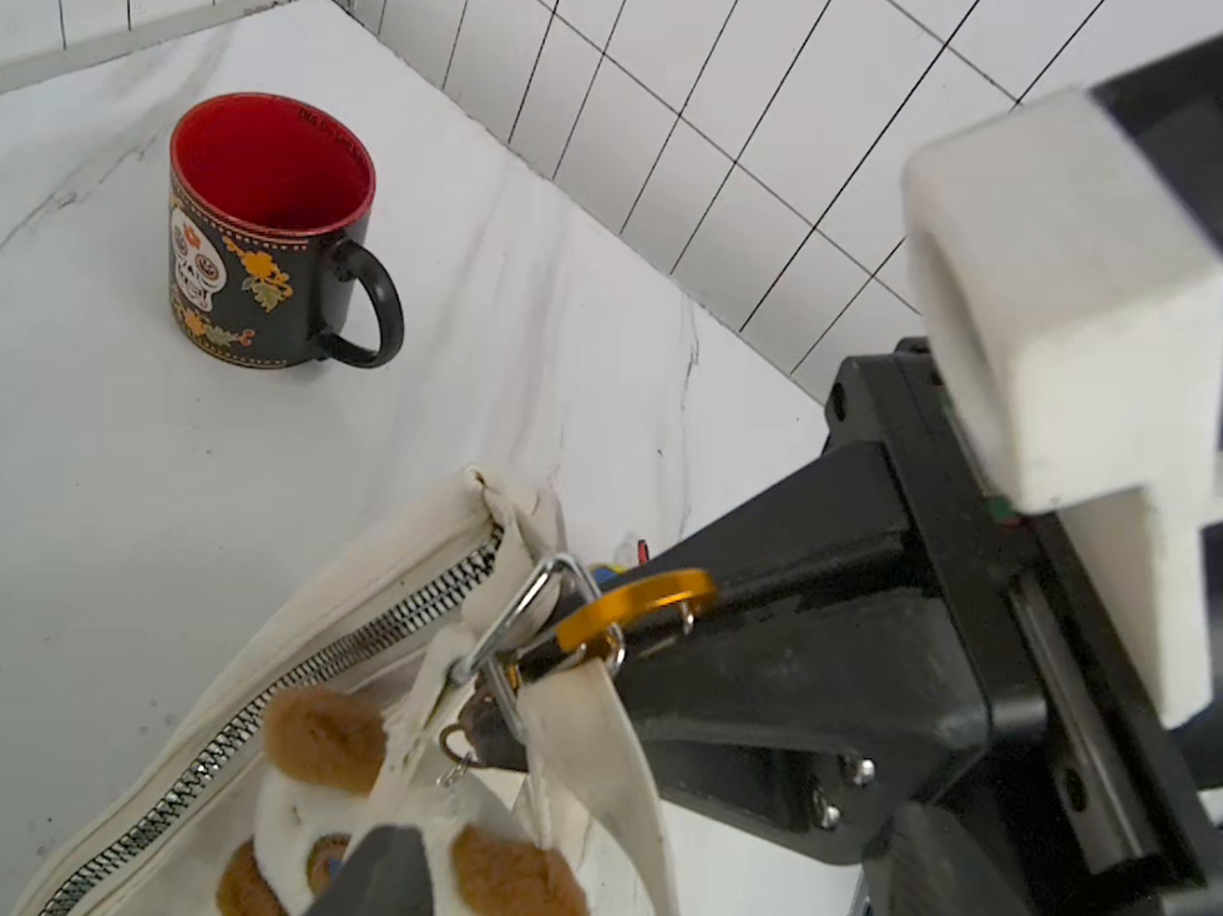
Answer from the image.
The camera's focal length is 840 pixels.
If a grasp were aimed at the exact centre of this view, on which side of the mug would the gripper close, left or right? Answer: right
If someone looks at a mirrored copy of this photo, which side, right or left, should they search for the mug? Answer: right
